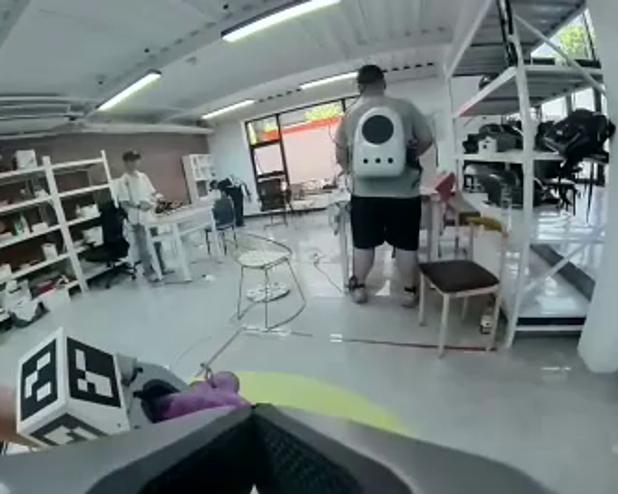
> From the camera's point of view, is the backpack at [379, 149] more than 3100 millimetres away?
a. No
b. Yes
a
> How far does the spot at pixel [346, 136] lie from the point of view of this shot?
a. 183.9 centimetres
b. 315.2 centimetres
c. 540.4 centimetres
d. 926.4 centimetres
a
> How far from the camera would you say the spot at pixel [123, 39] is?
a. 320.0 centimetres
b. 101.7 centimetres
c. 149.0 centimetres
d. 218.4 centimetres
d
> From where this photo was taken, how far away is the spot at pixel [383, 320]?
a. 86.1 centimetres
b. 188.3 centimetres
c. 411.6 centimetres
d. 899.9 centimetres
b
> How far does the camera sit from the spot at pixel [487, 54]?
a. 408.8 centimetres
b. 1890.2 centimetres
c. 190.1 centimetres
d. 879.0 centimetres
c
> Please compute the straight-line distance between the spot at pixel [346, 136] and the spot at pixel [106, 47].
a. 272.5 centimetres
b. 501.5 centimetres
a
